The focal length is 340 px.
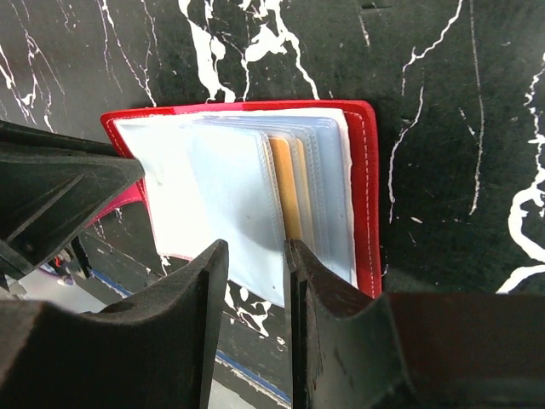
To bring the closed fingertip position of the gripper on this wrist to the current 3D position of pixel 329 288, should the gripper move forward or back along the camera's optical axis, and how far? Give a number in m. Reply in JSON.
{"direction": "back", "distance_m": 0.060}

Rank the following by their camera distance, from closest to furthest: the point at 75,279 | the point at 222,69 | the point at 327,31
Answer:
the point at 327,31, the point at 222,69, the point at 75,279

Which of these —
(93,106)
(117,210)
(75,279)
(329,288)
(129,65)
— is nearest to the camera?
(329,288)

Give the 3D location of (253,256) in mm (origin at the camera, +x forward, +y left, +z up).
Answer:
(170, 10, -24)

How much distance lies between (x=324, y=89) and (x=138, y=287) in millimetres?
283

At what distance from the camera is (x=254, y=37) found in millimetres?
129

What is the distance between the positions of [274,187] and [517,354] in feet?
0.355

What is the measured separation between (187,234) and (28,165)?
0.090m

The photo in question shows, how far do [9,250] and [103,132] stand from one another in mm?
95

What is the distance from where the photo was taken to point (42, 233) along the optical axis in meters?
0.176

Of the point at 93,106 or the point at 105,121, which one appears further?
the point at 93,106

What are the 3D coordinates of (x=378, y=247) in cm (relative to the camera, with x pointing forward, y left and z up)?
(14.5, -4.6, -1.7)

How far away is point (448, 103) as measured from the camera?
10.5 cm

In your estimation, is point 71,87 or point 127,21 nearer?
point 127,21

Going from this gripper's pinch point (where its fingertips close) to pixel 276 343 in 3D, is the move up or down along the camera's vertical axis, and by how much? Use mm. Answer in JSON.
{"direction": "down", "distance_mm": 80}

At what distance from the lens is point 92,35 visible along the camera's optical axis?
0.178m

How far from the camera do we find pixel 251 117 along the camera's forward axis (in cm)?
13.9

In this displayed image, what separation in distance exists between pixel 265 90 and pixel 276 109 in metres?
0.010

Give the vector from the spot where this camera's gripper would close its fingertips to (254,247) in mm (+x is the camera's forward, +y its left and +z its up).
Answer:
(17, 1, -3)

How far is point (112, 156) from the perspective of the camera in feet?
0.675

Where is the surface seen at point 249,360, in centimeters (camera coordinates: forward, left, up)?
(27.7, 2.0, -12.7)

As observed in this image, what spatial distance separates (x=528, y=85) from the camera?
0.301 ft

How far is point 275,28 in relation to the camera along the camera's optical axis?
12.3 centimetres

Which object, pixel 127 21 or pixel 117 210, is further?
pixel 117 210

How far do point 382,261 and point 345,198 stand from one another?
1.32 inches

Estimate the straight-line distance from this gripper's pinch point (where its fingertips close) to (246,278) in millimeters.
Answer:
43

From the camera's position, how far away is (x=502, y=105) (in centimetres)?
9.7
